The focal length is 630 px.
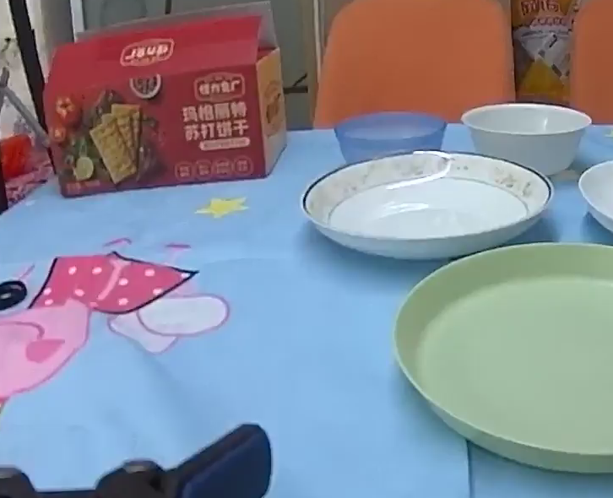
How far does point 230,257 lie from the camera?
438mm

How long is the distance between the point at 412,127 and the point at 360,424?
1.270 feet

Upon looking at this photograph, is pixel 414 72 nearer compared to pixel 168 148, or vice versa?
pixel 168 148

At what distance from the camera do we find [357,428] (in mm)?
260

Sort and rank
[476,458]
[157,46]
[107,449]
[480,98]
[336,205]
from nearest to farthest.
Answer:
[476,458]
[107,449]
[336,205]
[157,46]
[480,98]

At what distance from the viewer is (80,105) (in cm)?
58.7

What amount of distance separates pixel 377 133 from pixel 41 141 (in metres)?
0.47

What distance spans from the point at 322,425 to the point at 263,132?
373mm

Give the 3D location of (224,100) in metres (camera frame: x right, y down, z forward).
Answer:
(-0.080, -0.136, 0.570)

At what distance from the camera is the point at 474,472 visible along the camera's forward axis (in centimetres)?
22.6

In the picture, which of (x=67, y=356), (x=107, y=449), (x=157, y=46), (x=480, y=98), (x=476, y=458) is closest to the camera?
(x=476, y=458)

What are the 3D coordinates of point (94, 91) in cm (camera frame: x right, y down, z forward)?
(-21.4, -15.1, 58.0)

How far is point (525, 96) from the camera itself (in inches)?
53.58

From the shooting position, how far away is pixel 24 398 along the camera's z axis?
31.2 centimetres

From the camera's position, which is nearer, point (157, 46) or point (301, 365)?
point (301, 365)

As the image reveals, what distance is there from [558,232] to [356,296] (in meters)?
0.16

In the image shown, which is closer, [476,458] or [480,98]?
[476,458]

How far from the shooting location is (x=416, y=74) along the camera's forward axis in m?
1.08

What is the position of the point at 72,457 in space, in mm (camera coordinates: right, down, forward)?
(-112, 91, 264)

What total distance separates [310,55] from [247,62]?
3.588ft

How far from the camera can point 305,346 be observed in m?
0.33

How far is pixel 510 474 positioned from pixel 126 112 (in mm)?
494

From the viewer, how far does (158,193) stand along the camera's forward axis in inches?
23.46
